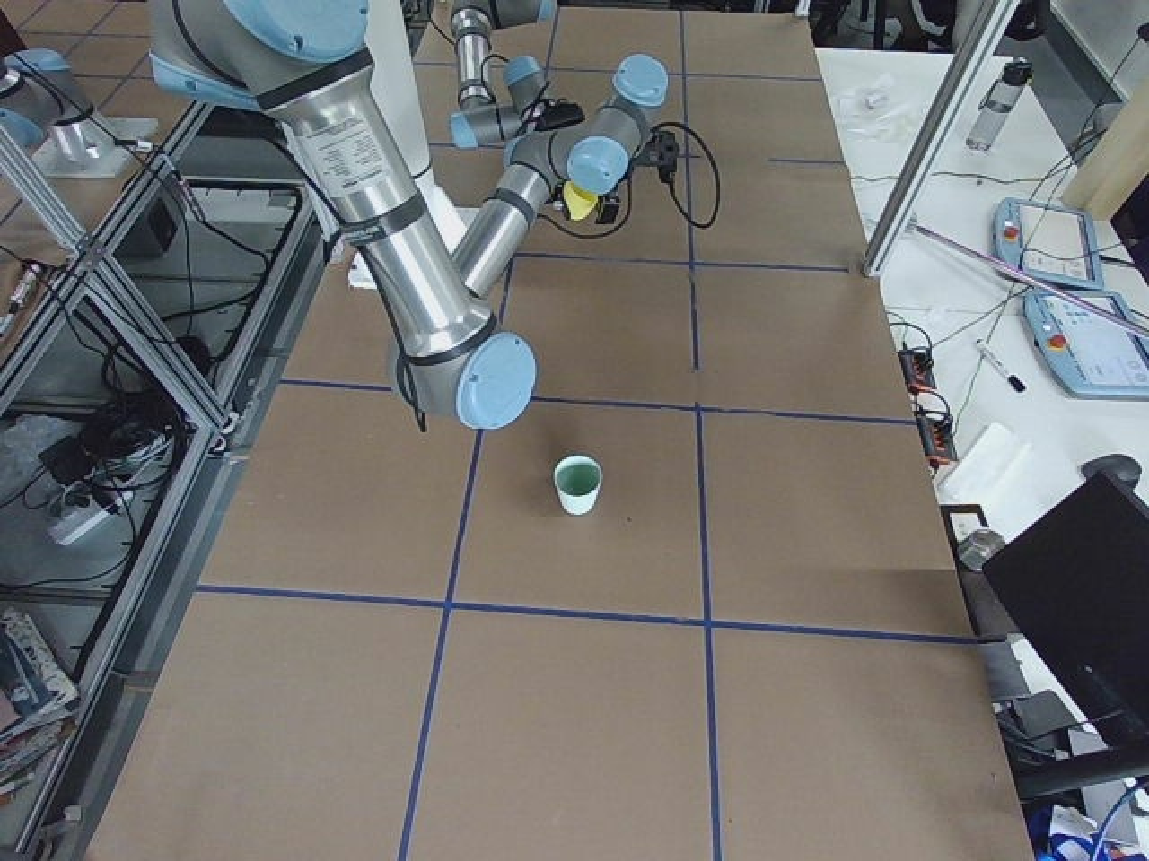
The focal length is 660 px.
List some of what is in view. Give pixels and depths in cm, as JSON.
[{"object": "aluminium frame post", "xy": [986, 31], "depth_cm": 101.6}, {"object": "black monitor", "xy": [1070, 589], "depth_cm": 84.1}, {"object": "clear water bottle", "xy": [1002, 95], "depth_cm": 181.0}]
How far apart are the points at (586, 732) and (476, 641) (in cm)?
20.5
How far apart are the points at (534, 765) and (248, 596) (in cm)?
50.9
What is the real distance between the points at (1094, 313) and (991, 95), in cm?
74.4
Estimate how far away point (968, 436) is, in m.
1.329
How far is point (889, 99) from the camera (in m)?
1.966
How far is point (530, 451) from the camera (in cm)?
118.5
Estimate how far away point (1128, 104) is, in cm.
152.9
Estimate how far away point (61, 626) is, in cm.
172.9
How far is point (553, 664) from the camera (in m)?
0.974
